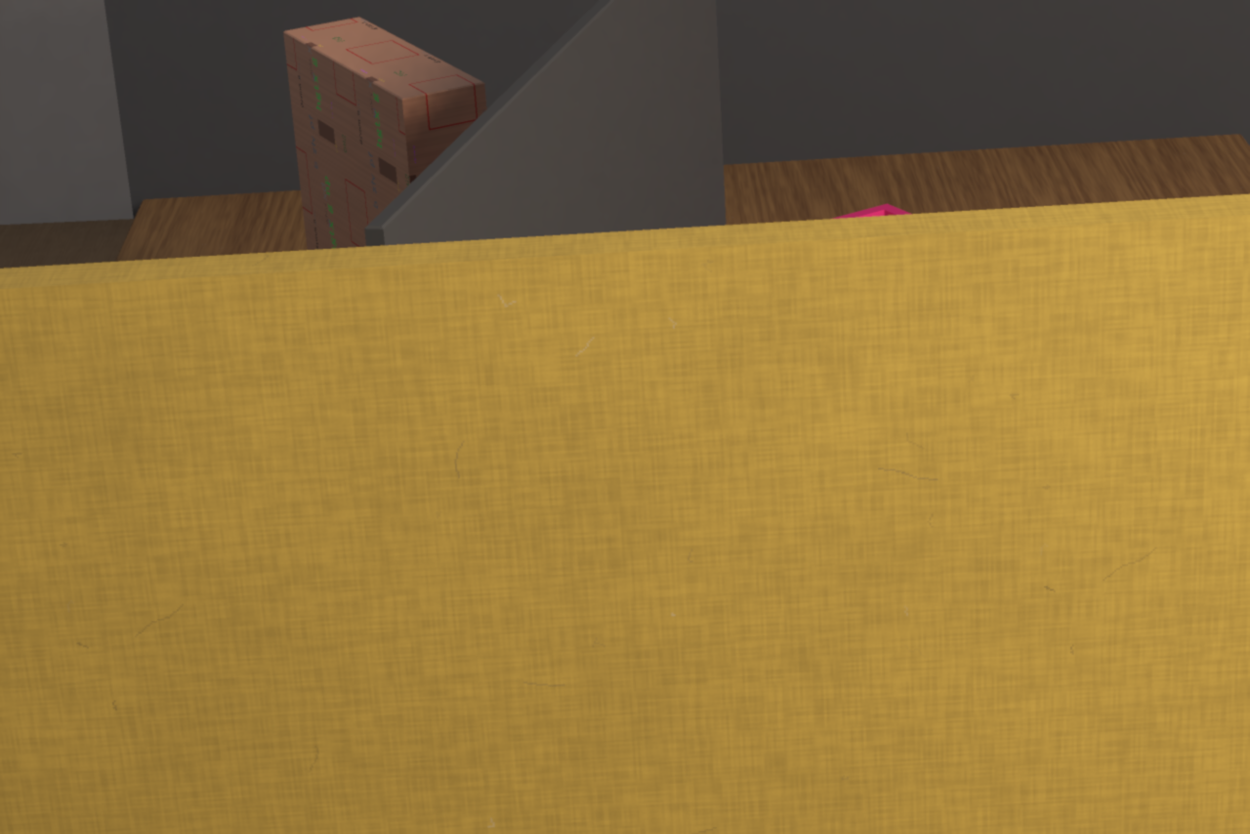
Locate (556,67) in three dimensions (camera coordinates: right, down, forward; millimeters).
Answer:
(-33, -165, 1309)

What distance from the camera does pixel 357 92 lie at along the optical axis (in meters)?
1.807

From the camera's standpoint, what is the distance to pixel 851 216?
2.240m

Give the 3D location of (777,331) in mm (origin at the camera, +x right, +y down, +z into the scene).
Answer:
(50, -28, 903)

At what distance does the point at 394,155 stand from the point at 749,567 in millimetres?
888

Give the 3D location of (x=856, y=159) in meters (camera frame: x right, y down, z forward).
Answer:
(0.219, -0.243, 2.612)

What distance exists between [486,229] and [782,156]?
142.3 centimetres

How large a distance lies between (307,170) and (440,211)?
0.789 m

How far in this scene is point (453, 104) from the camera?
1.759 m

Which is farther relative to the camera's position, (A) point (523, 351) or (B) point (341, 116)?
(B) point (341, 116)

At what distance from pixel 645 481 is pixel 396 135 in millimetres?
877

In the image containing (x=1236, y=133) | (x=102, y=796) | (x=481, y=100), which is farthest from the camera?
(x=1236, y=133)

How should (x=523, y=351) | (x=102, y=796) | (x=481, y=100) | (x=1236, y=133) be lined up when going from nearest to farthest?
1. (x=523, y=351)
2. (x=102, y=796)
3. (x=481, y=100)
4. (x=1236, y=133)

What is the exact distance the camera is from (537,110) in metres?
1.284

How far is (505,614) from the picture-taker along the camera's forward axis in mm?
942

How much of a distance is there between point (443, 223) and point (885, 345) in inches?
12.26

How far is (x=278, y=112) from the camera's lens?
2594 mm

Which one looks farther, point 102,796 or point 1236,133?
point 1236,133

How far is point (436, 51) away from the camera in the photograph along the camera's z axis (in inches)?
101.30

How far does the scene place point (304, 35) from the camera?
1.894 meters

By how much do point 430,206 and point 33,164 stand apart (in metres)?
4.494

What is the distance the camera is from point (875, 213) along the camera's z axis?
2246mm
